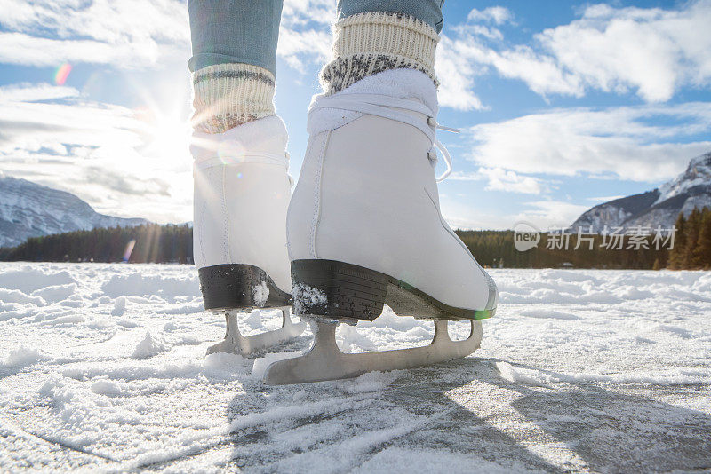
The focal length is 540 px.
[request] What size is the ribbed sock cuff at (378, 48) along its longest edge? (Unit: m) A rough figure will do.
[reply] 0.11 m
[request] What size is the white ice skate at (376, 232) along its longest edge? (Unit: m) A rough figure will do.
[reply] 0.27 m
